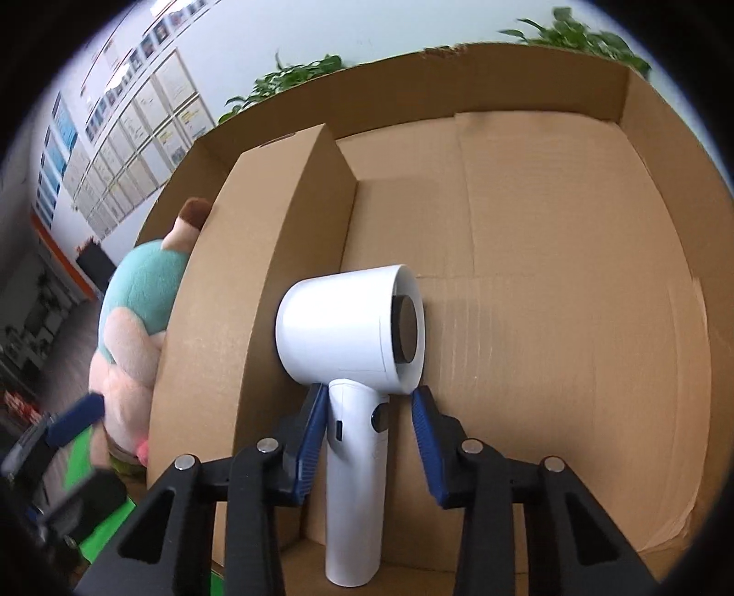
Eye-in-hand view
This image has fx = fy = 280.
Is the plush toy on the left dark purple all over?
No, the plush toy is mostly light pink and teal.
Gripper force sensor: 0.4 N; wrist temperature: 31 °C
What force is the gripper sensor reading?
The gripper force sensor reads 0.4 N.
What's the range from the camera to point (376, 327)? Use a full sentence.
Point (376, 327) appears at a camera distance of 4.0 inches.
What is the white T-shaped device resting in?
An open cardboard box.
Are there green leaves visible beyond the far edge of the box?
Yes, there are.
